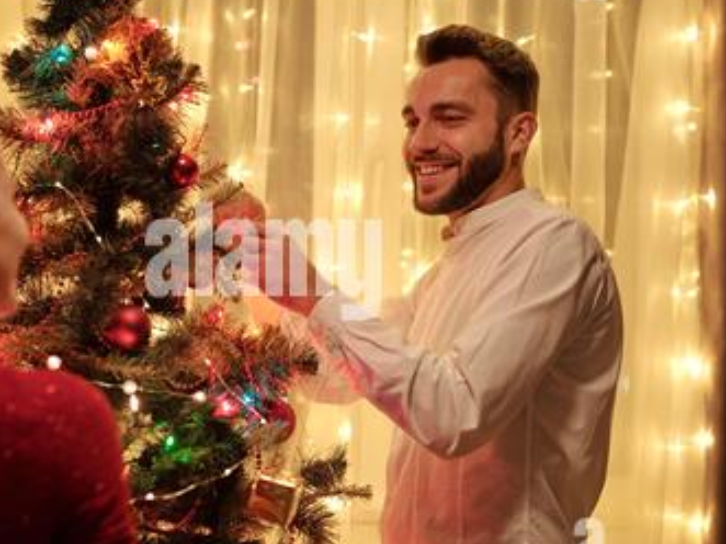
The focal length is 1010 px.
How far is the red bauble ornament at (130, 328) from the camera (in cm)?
158.5
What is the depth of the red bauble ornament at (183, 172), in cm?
164.1
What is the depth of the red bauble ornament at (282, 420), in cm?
171.0
